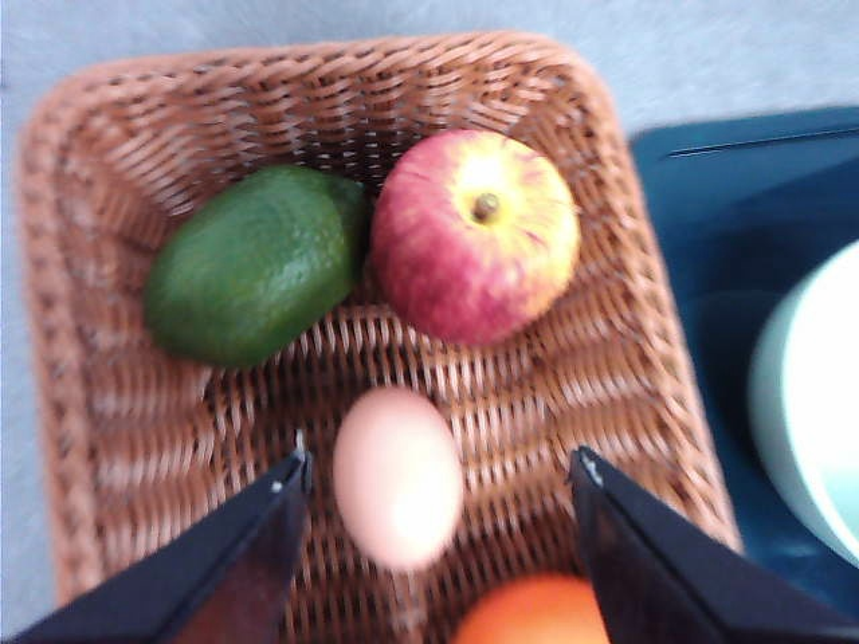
Counting the green avocado at <253, 263> and the red-yellow apple at <473, 235>, how many lie further left in the image than the red-yellow apple at <473, 235>: none or one?
one
If image x increased to the left instead, would the x of the red-yellow apple at <473, 235> minus the x of the green avocado at <253, 263> be positive or negative?
negative
